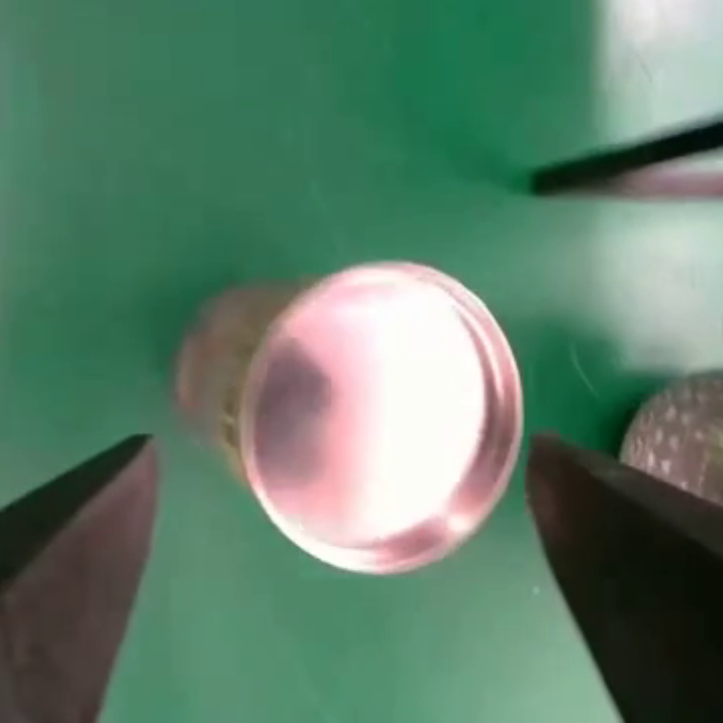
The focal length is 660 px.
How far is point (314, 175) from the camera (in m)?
0.243
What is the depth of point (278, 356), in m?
0.140
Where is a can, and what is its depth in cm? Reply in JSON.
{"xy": [350, 384], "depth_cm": 14.4}
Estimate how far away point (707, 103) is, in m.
0.305
